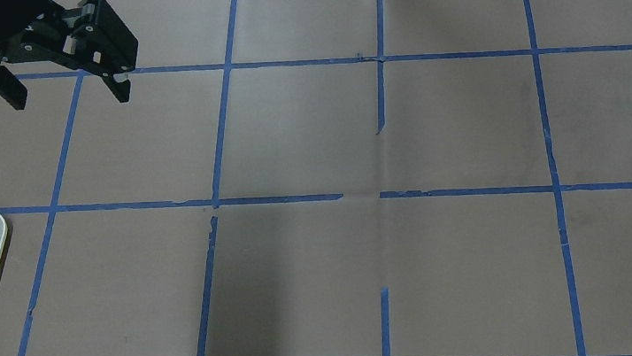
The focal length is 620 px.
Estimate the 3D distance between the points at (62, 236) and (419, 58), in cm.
59.5
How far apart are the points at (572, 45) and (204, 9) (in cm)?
60.6
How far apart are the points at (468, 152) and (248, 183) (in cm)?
32.6
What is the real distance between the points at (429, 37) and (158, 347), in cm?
61.6
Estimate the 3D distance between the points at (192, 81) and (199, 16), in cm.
13.0
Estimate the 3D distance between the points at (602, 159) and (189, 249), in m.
0.60
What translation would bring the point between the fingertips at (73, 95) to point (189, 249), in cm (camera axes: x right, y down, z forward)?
0.6, 15.8, 32.9
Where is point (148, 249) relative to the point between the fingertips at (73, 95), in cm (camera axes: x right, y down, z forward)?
-5.3, 15.8, 33.2
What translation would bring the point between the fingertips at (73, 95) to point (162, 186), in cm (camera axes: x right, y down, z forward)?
-4.6, 6.8, 37.0
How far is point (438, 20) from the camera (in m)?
1.00
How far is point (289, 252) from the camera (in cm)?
85.8
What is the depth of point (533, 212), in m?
0.86
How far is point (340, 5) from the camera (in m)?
1.03
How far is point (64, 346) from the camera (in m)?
0.82
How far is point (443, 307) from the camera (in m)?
0.81
